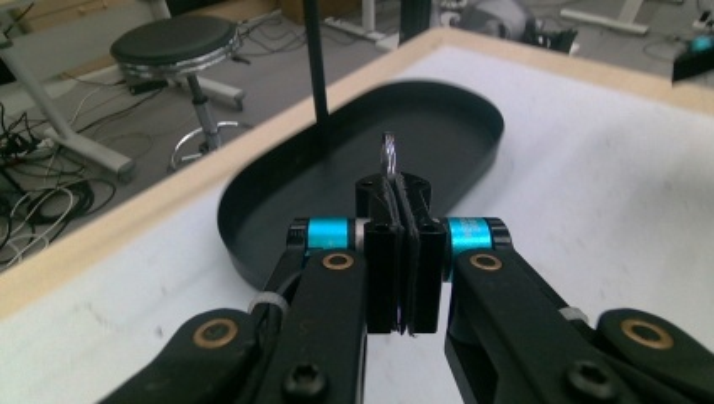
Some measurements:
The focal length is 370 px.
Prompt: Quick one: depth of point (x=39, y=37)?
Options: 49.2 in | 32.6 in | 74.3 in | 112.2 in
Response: 49.2 in

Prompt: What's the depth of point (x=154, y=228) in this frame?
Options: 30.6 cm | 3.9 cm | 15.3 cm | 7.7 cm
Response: 30.6 cm

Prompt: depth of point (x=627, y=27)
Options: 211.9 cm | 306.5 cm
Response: 211.9 cm

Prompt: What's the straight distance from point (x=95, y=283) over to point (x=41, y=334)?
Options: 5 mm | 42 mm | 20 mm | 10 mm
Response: 42 mm

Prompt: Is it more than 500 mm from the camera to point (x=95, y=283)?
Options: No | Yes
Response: No

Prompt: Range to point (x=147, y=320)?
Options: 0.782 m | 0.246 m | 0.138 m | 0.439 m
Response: 0.246 m

